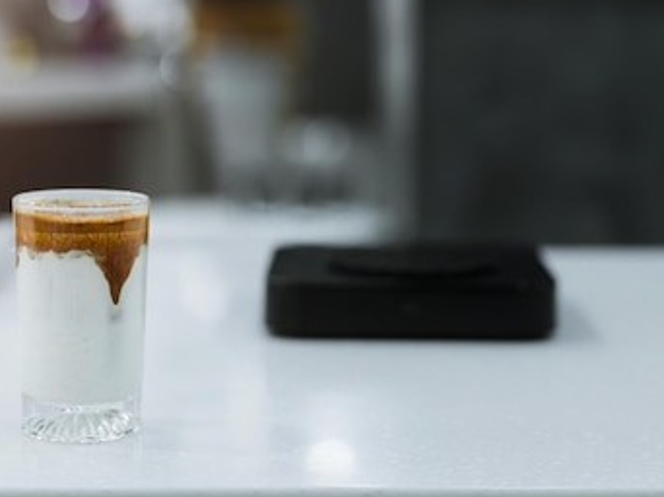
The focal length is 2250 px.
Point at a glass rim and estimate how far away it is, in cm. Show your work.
Location: (80, 200)
Opposite edges: (12, 202), (150, 200)
Size in pixels = √((150 − 12)² + (202 − 200)²) = 138 px
True size ≈ 6.1 cm
Distance from the camera = focal length × true size / size in pixels = 2250 × 6.1 / 138 = 99.5 cm
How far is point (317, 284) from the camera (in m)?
1.160
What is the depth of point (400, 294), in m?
1.166
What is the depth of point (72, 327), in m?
0.968
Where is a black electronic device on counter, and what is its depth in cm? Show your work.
Location: (410, 292)
Opposite edges: (266, 292), (554, 294)
Size in pixels = √((554 − 266)² + (294 − 292)²) = 288 px
True size ≈ 14.9 cm
Distance from the camera = focal length × true size / size in pixels = 2250 × 14.9 / 288 = 116.4 cm
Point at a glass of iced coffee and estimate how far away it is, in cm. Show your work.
Location: (80, 311)
Opposite edges: (80, 441), (82, 189)
Size in pixels = √((82 − 80)² + (441 − 189)²) = 252 px
True size ≈ 10.9 cm
Distance from the camera = focal length × true size / size in pixels = 2250 × 10.9 / 252 = 97.3 cm
